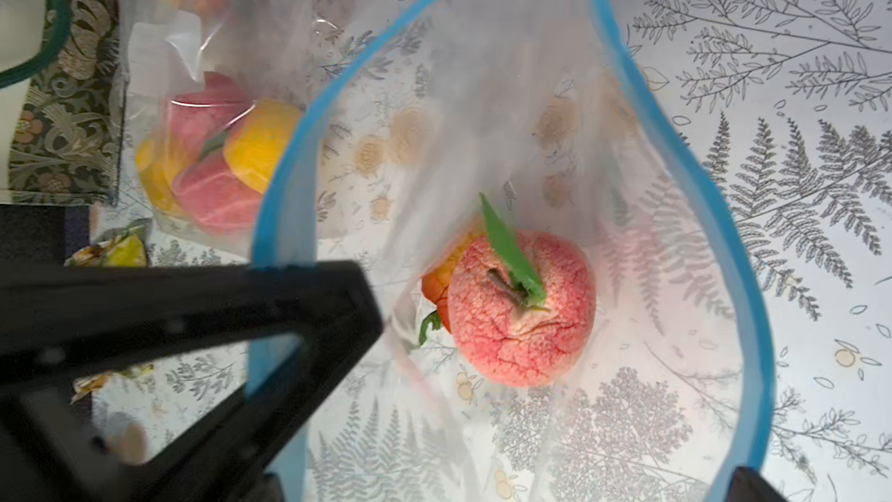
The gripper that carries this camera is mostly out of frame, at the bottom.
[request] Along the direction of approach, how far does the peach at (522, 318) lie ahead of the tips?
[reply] About 13 centimeters along the axis.
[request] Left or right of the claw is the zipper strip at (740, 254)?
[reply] Pretty sure it's right.
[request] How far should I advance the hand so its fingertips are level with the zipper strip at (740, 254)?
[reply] It's 15 centimeters.
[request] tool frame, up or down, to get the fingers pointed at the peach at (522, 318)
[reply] In the gripper frame, pointing straight at the peach at (522, 318) requires the gripper to move down.
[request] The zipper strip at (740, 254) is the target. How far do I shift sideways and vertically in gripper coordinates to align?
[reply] It's 12 centimeters right and 4 centimeters down in the gripper's frame.
